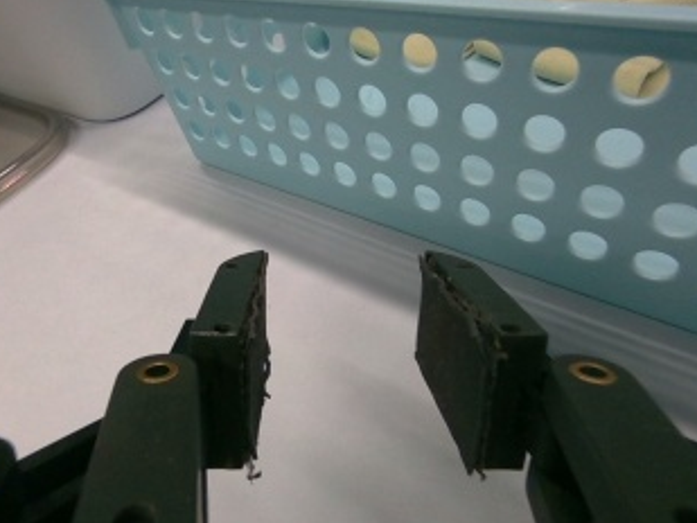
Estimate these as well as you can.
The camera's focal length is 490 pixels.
**Question:** For point (389, 118) and point (328, 147), which is farther from the camera?
[A] point (328, 147)
[B] point (389, 118)
**Answer:** A

**Question:** For point (73, 240) and point (353, 427), which is farther from the camera?
[A] point (73, 240)
[B] point (353, 427)
**Answer:** A

**Question:** For point (409, 447) and point (553, 386), which is farther from the camera?
[A] point (553, 386)
[B] point (409, 447)
**Answer:** B

**Question:** Distance of point (53, 264) from the lens?
[A] 12.6 in
[B] 7.4 in
[C] 4.4 in
**Answer:** B

**Question:** Straight-line distance, point (409, 447) to point (353, 427)?
**Answer:** 0.6 in

**Question:** Quick check: how far is point (389, 118) from point (53, 264)?
[A] 9.2 in
[B] 5.8 in
**Answer:** B

**Question:** Compute the norm of the vector from point (73, 240) to point (328, 147).
[A] 4.7 in
[B] 9.8 in
**Answer:** A

